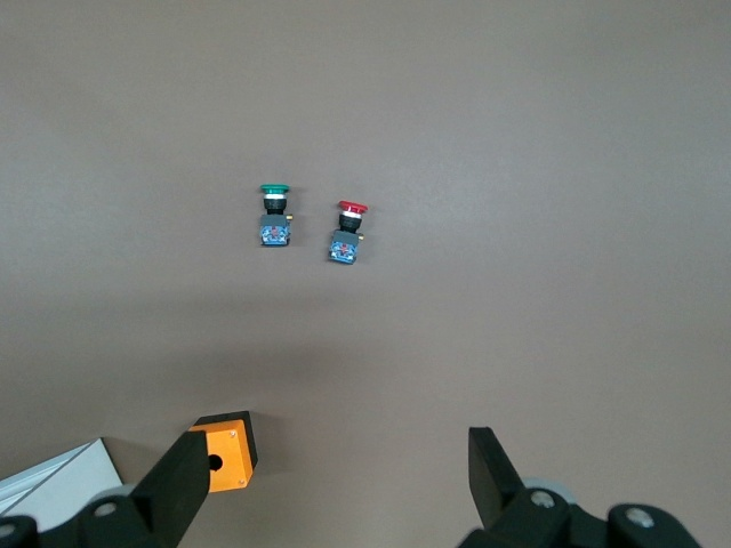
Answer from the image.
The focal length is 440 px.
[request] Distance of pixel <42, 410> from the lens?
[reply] It's roughly 61.0 centimetres from the lens.
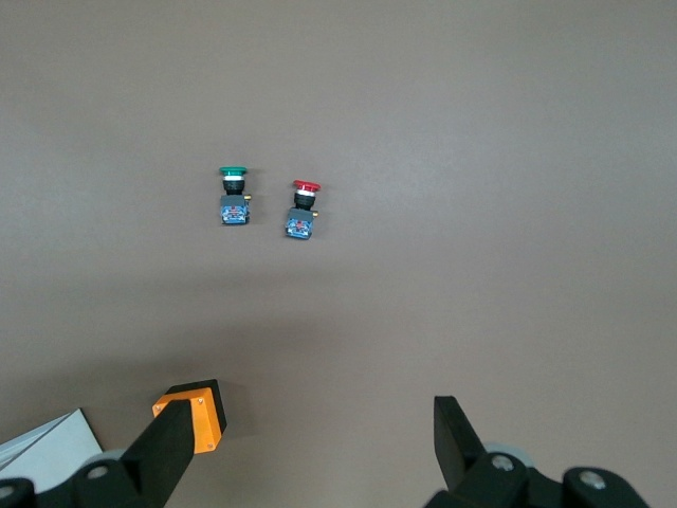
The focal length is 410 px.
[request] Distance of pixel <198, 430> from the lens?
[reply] It's roughly 55.6 centimetres from the lens.
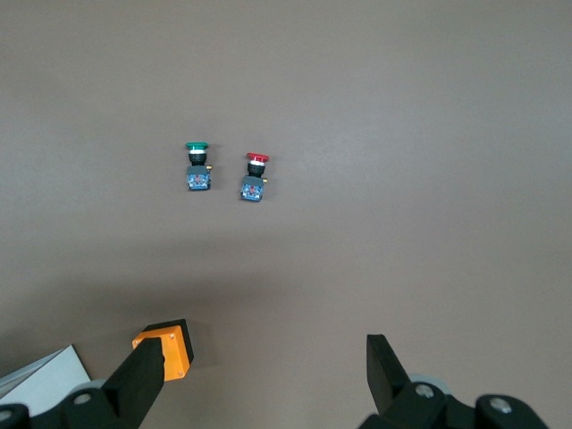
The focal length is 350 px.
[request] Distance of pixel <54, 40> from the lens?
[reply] It's roughly 57.0 centimetres from the lens.
